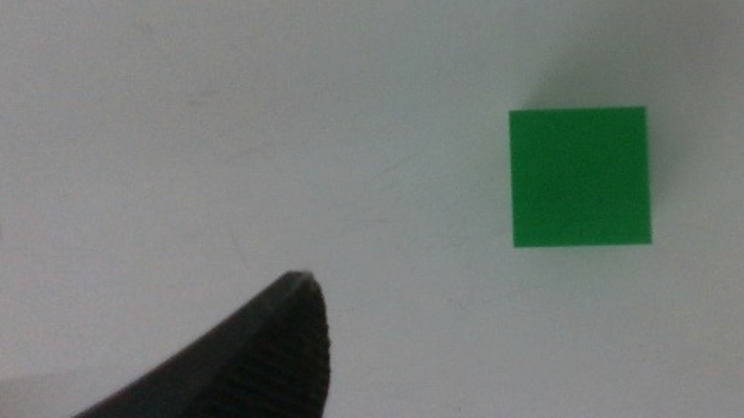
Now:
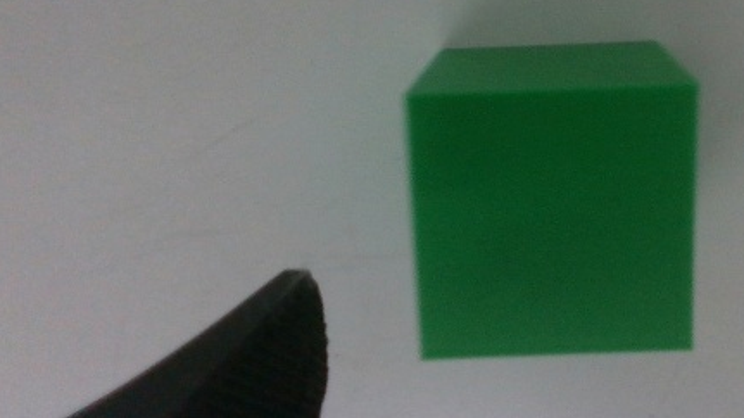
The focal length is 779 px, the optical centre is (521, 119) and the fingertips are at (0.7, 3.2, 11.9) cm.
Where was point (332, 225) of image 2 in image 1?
[453, 217]
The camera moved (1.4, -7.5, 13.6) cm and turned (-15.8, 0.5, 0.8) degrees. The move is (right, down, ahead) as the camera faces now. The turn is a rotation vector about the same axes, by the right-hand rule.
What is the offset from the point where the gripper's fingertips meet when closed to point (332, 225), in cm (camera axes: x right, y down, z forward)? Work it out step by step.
Match in image 1: (453, 217)
Lens distortion: small
With the camera's turn undone = (453, 217) rotated by (15.8, -0.5, -0.8) degrees = (446, 2)
Shift in y = 2 − 225 = -223 px
Pixels from centre = 2 − 119 = -117 px
Depth = (focal length × move down − pixels from centre × move ahead) ÷ shift = (779 × (-7.5) − (-117) × 13.6) ÷ (-223) = (-5842.5 − (-1591.2)) ÷ (-223) = -4251.3 ÷ (-223) = 19.1 cm
Right of the camera = (x − centre x) × depth ÷ focal length = (332 − 521) × 19.1 ÷ 779 = -4.6 cm
Down from the camera = (y − centre y) × depth ÷ focal length = (225 − 119) × 19.1 ÷ 779 = 2.6 cm
Offset = (right, down, depth) − fingertips = (-4.6, 2.6, 19.1) − (0.7, 3.2, 11.9) = (-5.3, -0.6, 7.2) cm
Between the fingers? no
